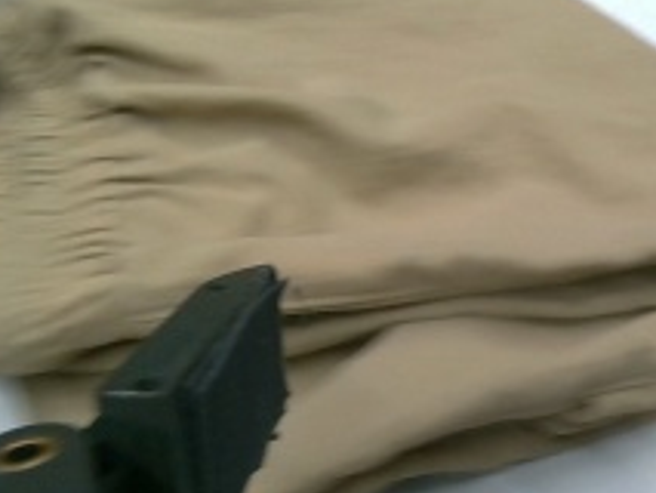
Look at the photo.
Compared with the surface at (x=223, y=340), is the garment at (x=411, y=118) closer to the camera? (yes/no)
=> No
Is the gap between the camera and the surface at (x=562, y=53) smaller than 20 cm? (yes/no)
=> No
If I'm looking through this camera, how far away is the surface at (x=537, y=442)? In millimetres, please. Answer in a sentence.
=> From the lens, the surface at (x=537, y=442) is about 152 mm away.
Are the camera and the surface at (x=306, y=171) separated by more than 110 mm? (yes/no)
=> Yes
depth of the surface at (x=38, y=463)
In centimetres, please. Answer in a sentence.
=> Looking through the camera, the surface at (x=38, y=463) is about 7.0 cm away.
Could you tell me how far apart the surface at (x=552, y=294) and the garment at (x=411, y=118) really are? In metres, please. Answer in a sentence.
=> Going straight from the surface at (x=552, y=294) to the garment at (x=411, y=118) covers 0.092 m.
